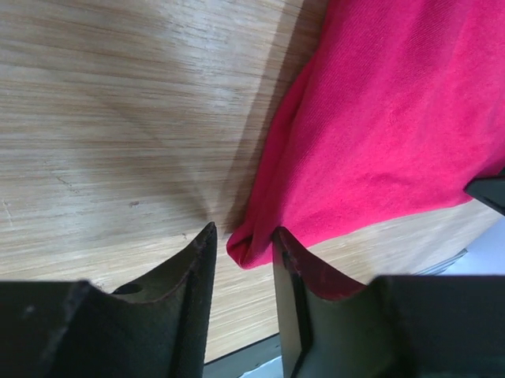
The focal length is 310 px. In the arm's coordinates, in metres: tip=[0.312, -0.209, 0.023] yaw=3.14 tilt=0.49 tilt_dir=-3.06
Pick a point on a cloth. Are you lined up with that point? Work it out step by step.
Cloth: at (388, 122)
Where the gripper would land: (234, 210)
Error right in the image: about 0.076 m
Error up in the image: about 0.037 m
Image right, in the arm's axes = (cos(yaw), sin(yaw)) = (cos(3.14), sin(3.14)) = (-1.000, 0.002)
Image up, in the arm's axes = (-sin(yaw), cos(yaw)) = (-0.002, -1.000)
Move = error right * image right + error up * image up = 0.076 * (-1.000, 0.002) + 0.037 * (-0.002, -1.000) = (-0.076, -0.037) m
Target = tip + move = (0.312, -0.209) + (-0.076, -0.037) = (0.236, -0.246) m
Length of the move = sqrt((-0.076)^2 + (-0.037)^2) = 0.085 m
Lined up (within 0.02 m)? 0.085 >= 0.02, so no
